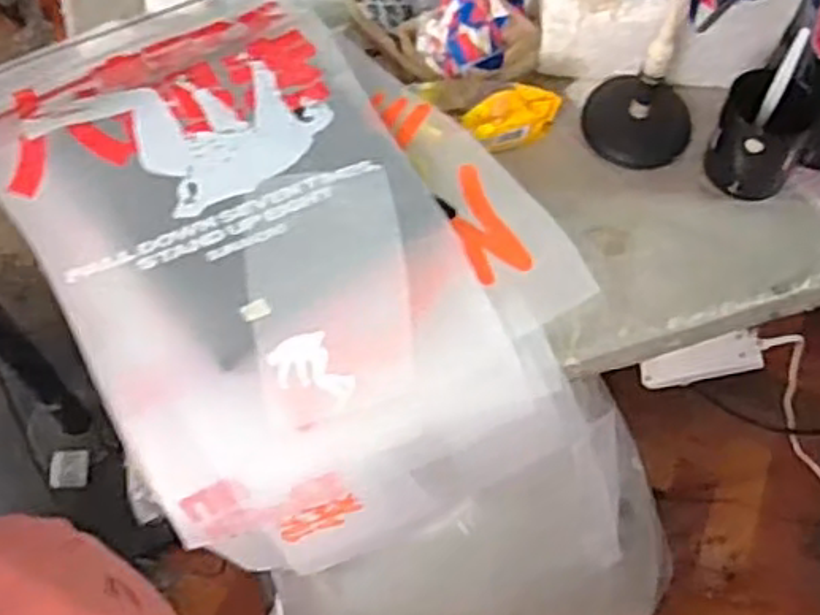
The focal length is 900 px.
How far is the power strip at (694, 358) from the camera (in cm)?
89.0
